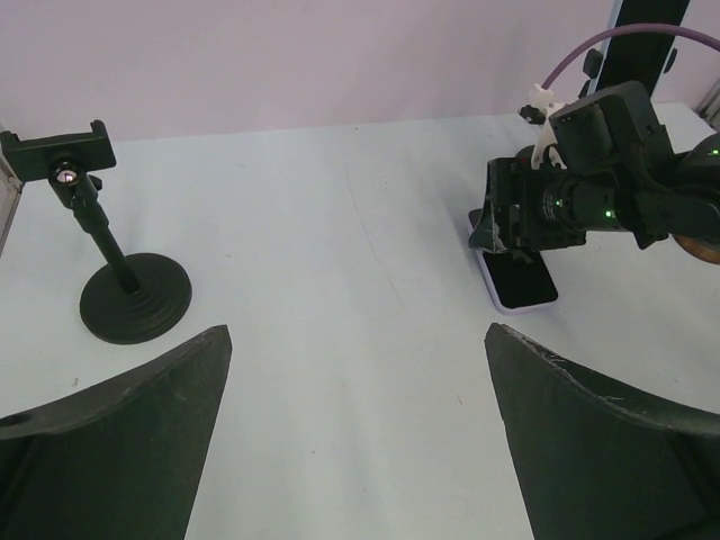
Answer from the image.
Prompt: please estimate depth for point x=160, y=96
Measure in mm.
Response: 595

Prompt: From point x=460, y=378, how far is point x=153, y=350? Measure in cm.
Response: 31.6

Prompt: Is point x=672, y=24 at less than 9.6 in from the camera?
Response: Nope

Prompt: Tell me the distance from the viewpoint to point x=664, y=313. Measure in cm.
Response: 52.2

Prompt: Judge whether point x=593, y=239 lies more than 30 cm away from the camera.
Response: Yep

